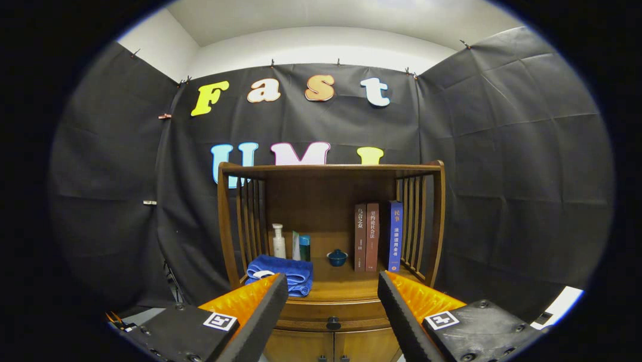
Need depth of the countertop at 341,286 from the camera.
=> 0.487 metres
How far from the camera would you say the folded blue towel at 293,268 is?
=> 0.506 metres
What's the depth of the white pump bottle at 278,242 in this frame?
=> 0.637 metres
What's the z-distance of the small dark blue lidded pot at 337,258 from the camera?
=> 0.632 metres
